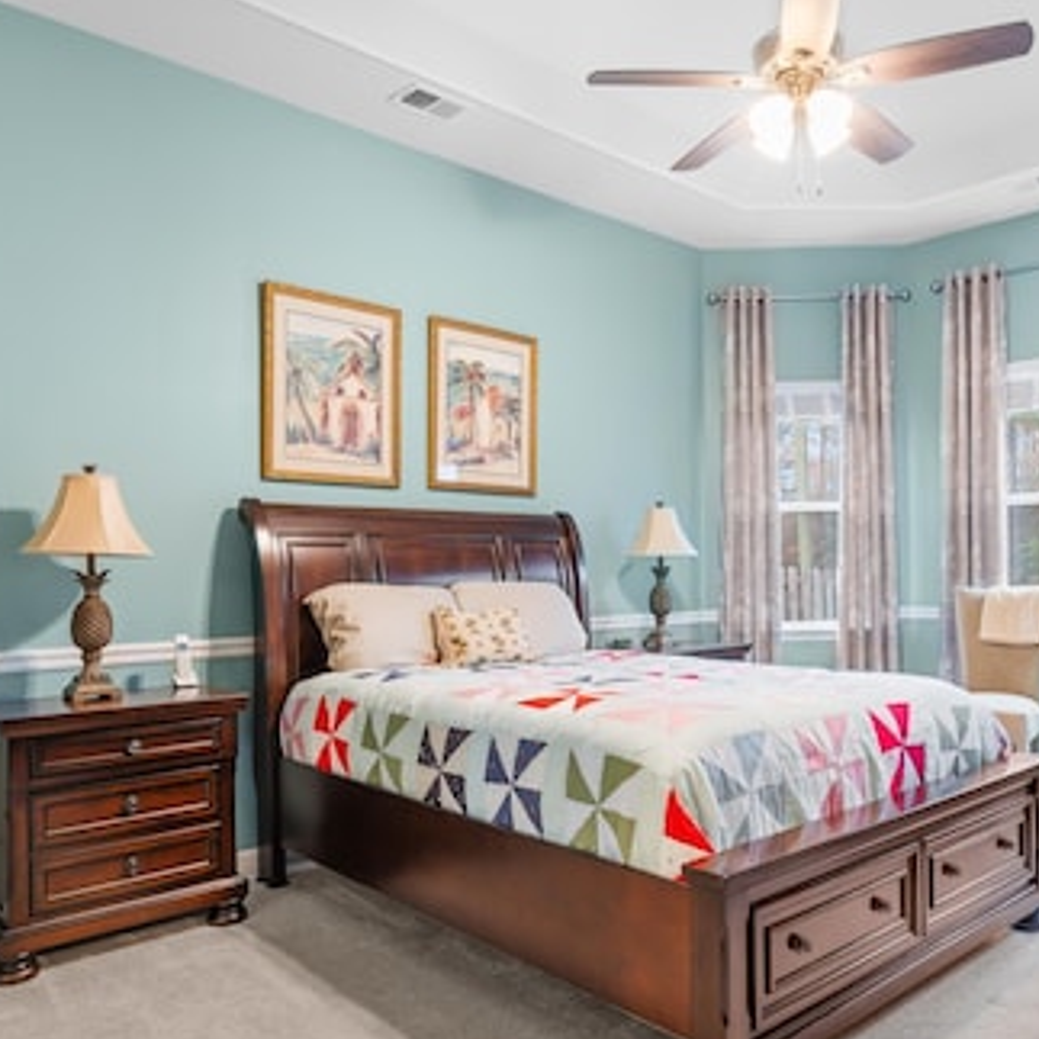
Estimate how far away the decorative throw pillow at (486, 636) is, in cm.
383.2
